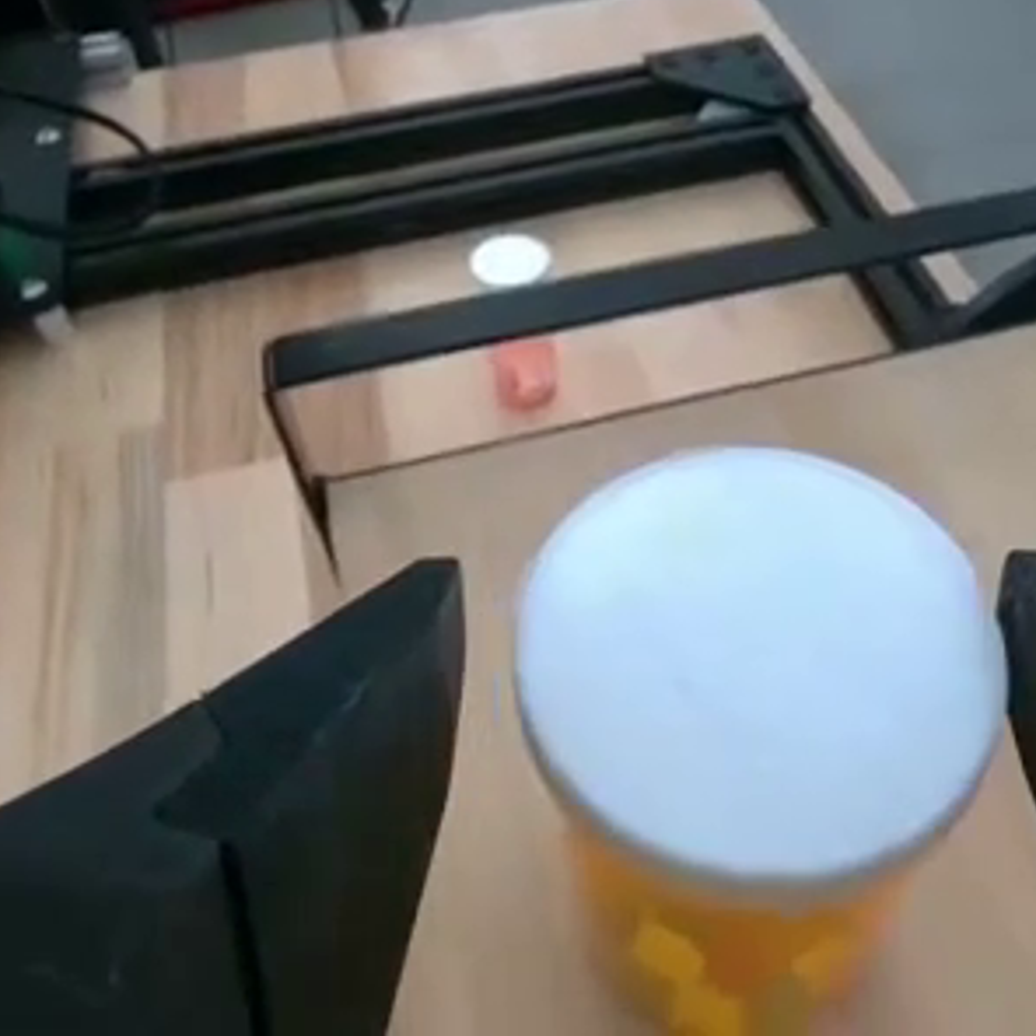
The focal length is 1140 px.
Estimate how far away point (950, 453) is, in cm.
20.3
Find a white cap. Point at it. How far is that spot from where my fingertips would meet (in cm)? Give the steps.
Where the fingertips would meet: pixel (736, 604), depth ≈ 10.9 cm
White cap: pixel (764, 670), depth ≈ 10.0 cm
Forward = object depth - fingertip depth = 10.0 - 10.9 = -0.9 cm
Right of the fingertips ≈ 0.2 cm
Down from the fingertips ≈ 0.4 cm
Total distance = √(forward² + right² + down²) = √((-0.9)² + 0.2² + 0.4²) = 1.0 cm
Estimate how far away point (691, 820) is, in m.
0.093
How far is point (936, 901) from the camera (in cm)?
15.0
